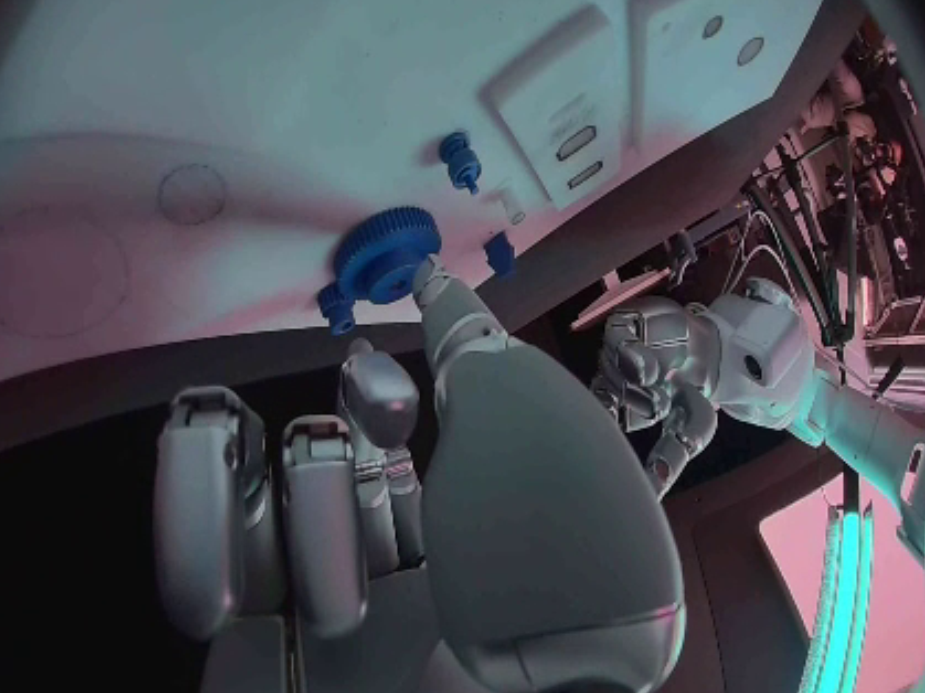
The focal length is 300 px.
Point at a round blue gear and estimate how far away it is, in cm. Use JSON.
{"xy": [378, 261], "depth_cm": 14.1}
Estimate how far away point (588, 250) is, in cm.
35.1
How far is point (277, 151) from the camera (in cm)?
7.3
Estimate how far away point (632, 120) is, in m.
0.12
